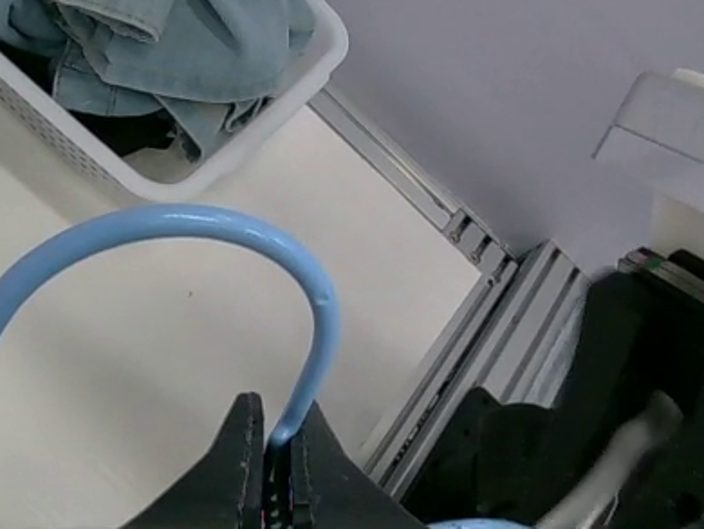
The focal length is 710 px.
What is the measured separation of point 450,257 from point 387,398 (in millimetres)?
174

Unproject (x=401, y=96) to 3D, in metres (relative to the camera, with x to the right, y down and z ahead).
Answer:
(0.050, -0.174, 0.758)

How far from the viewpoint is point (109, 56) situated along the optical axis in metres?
0.458

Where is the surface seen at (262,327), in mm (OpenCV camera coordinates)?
(-74, 53, 578)

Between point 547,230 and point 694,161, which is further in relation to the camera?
point 547,230

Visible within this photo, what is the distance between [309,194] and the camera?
0.660 meters

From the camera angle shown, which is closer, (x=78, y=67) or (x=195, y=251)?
(x=78, y=67)

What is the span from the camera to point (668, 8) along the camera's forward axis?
58.3 centimetres

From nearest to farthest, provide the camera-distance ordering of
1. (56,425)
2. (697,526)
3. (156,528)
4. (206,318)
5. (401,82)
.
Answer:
(156,528) < (697,526) < (56,425) < (206,318) < (401,82)

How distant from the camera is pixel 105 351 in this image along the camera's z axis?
0.507 metres

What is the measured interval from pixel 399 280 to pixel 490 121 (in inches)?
7.43

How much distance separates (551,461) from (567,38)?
500mm

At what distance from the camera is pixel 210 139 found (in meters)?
0.510

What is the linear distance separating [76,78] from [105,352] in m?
0.196

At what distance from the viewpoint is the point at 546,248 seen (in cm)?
78.2

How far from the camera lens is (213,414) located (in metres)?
0.526

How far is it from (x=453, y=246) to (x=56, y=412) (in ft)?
1.359

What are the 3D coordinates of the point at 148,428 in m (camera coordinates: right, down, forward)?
(-0.149, 0.120, 0.498)

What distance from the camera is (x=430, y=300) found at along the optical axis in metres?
0.676

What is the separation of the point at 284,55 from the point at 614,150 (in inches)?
14.66

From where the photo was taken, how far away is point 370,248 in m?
0.668

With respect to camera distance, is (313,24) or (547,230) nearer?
(313,24)

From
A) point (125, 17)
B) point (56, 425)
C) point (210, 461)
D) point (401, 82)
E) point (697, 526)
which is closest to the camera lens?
point (210, 461)
